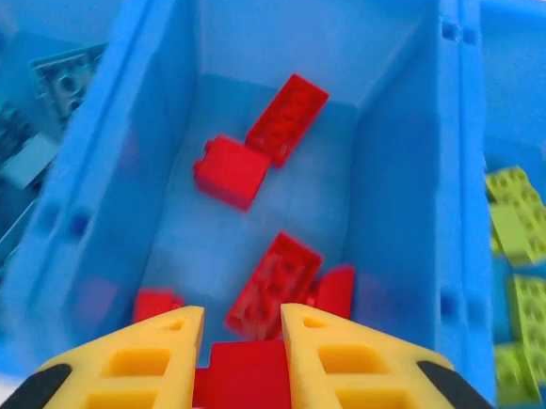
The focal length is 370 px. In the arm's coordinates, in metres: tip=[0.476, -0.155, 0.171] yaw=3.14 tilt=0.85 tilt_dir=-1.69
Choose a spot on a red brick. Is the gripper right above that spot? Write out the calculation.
Red brick: at (245, 379)
Where the gripper would land: (242, 324)
Gap right in the image ≈ -0.002 m
Gap up in the image ≈ -0.011 m
Image right, in the arm's axes = (cos(yaw), sin(yaw)) = (cos(3.14), sin(3.14)) = (-1.000, 0.002)
Image up, in the arm's axes = (-sin(yaw), cos(yaw)) = (-0.002, -1.000)
Move = gap right × image right + gap up × image up = -0.002 × (-1.000, 0.002) + (-0.011) × (-0.002, -1.000) = (0.002, 0.011) m
Target = tip + move = (0.476, -0.155) + (0.002, 0.011) = (0.478, -0.144) m
Length of the move = √(0.002² + 0.011²) = 0.011 m
Lined up (within 0.02 m)? 0.011 < 0.02, so yes
